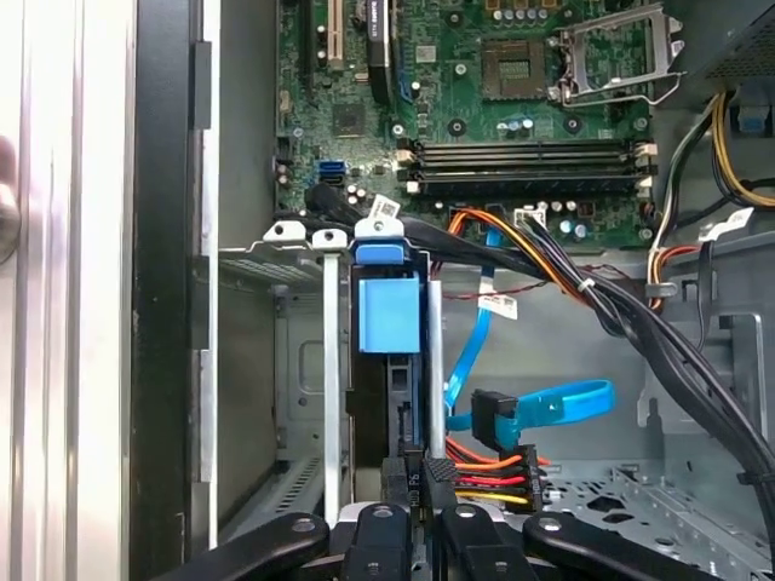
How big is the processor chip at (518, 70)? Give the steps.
Actual size ≈ 4.1 cm
Opposite edges: (482, 70), (545, 70)
Size in the image = 545 − 482 = 63 px
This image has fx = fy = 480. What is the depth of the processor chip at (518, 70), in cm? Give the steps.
Distance from the camera = focal length × actual size / size in the image = 480 × 4.1 / 63 = 31.2 cm
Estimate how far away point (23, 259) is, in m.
0.345
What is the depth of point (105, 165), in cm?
34.6
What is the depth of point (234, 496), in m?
0.217
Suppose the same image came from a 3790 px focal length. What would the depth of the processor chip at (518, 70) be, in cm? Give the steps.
Distance from the camera = focal length × actual size / size in the image = 3790 × 4.1 / 63 = 246.7 cm
